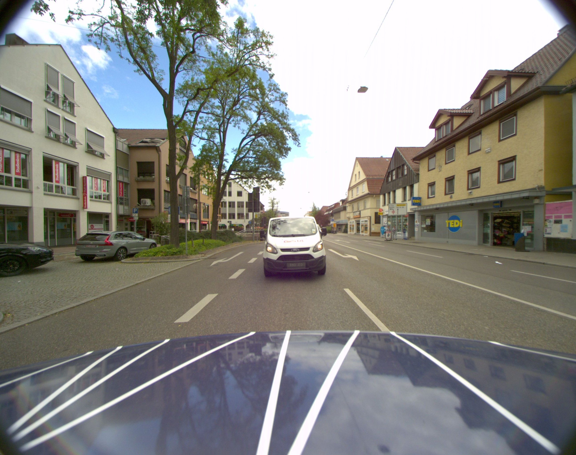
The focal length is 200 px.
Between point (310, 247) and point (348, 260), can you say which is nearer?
point (310, 247)

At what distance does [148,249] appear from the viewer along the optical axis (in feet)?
44.8

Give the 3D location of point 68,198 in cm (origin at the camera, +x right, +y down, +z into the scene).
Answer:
(-1785, -257, 1638)

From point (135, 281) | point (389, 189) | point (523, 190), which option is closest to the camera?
point (135, 281)

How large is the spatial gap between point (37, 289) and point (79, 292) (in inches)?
71.9

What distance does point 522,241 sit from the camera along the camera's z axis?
1122 centimetres

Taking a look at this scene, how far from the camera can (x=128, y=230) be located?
84.7 feet

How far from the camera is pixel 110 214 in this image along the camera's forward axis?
2036 cm

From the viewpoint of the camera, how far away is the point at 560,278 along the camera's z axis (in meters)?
6.40

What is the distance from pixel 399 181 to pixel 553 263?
18258 mm

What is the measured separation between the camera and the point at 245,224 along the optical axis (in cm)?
5949

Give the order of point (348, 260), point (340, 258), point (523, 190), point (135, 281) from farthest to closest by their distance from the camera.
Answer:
point (523, 190) → point (340, 258) → point (348, 260) → point (135, 281)

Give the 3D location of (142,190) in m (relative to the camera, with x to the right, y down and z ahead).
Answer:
(-17.83, -4.69, 24.53)

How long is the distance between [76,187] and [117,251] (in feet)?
38.1

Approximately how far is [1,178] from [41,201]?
2622mm

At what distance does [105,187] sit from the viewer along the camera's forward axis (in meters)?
19.8

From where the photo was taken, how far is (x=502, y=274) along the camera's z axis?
6778 mm

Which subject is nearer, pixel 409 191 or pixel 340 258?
pixel 340 258

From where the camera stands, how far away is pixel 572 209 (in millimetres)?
9799

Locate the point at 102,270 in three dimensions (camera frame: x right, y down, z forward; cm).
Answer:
(-842, 183, 915)

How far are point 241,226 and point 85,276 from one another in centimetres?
6230

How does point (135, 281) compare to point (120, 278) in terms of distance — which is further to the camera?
point (120, 278)

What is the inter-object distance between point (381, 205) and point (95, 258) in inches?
1223
